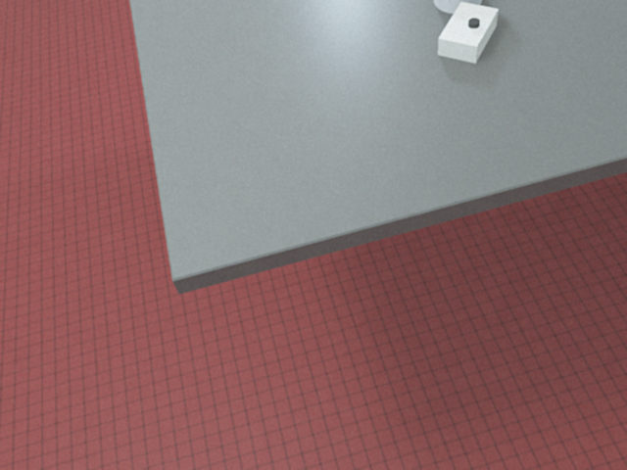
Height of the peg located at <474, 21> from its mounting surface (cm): 0.7
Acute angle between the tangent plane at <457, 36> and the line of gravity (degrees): 89
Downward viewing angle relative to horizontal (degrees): 52
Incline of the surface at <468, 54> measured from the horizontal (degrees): 90
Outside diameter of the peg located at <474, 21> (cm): 1.5
